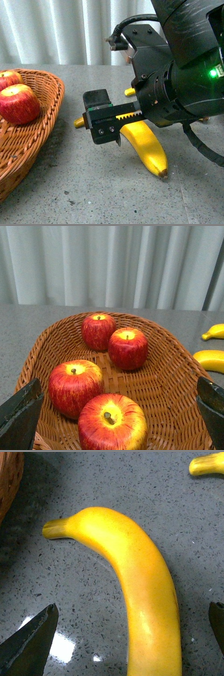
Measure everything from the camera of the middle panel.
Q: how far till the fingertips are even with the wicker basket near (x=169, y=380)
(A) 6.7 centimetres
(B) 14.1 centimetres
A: B
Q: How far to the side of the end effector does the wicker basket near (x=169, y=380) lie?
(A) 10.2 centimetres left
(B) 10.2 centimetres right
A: B
